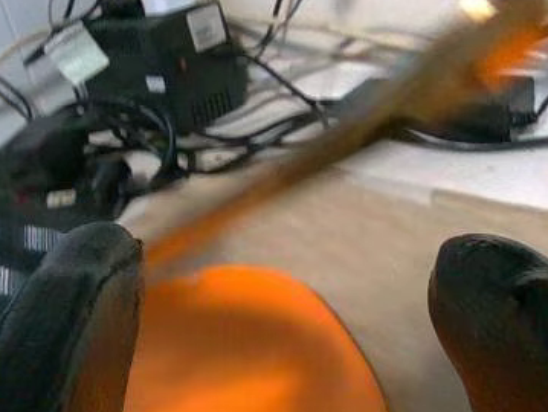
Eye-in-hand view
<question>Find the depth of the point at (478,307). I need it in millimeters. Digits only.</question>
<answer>86</answer>
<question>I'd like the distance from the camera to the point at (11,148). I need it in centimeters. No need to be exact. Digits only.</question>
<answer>44</answer>
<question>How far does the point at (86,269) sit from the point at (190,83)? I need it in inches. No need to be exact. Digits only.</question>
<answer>20</answer>
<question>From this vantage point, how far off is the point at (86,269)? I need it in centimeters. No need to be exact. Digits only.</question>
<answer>8</answer>
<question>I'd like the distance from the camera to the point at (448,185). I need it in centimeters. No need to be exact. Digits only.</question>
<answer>39</answer>
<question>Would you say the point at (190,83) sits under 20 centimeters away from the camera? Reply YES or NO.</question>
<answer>NO</answer>
